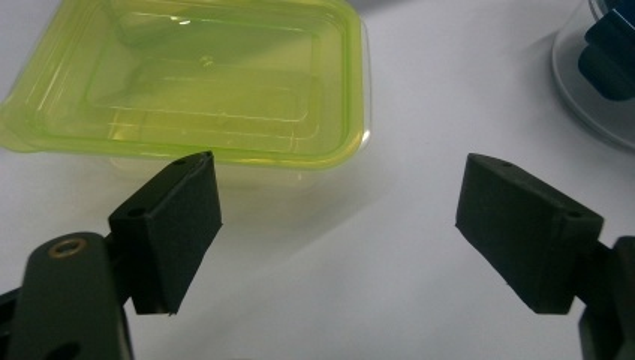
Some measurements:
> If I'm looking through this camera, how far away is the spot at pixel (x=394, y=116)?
0.213 metres
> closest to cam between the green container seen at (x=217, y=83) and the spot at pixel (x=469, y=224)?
The spot at pixel (x=469, y=224)
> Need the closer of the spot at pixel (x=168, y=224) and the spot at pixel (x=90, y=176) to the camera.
The spot at pixel (x=168, y=224)
